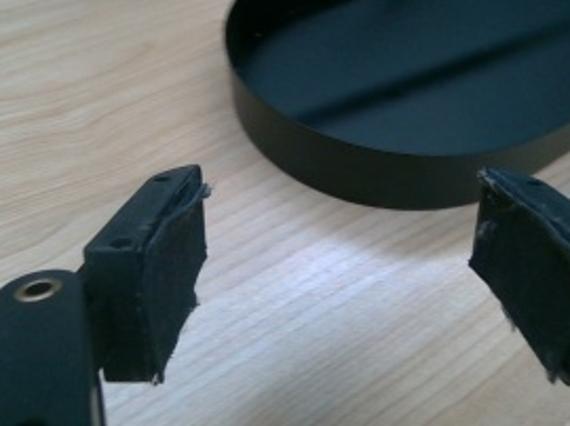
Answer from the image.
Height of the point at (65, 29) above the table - 0.000 m
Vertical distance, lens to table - 0.139 m
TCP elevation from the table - 0.047 m
